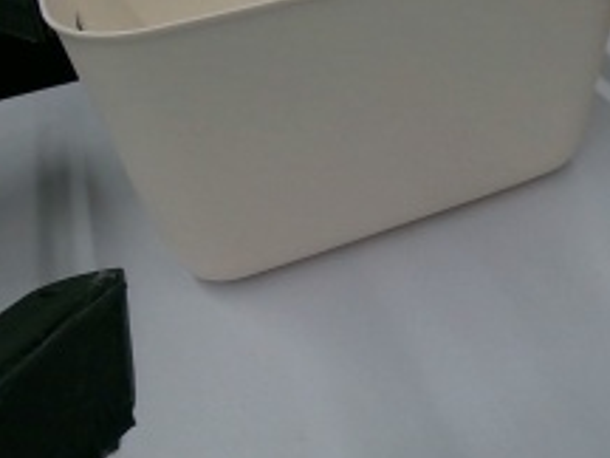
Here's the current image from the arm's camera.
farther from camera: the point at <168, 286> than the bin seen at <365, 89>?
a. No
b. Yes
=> b
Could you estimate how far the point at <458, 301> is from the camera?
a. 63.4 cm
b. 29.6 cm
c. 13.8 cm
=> b
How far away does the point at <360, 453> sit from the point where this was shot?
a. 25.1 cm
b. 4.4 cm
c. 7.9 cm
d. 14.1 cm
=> a
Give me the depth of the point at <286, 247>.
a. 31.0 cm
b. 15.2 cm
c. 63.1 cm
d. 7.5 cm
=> a
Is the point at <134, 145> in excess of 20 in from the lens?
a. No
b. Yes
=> a
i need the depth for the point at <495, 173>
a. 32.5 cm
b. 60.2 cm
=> a
